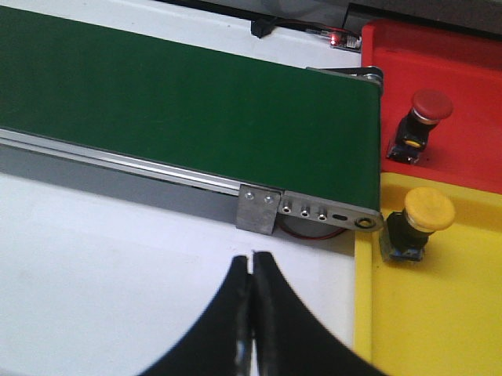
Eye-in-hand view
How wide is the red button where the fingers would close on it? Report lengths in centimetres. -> approx. 3.6 cm
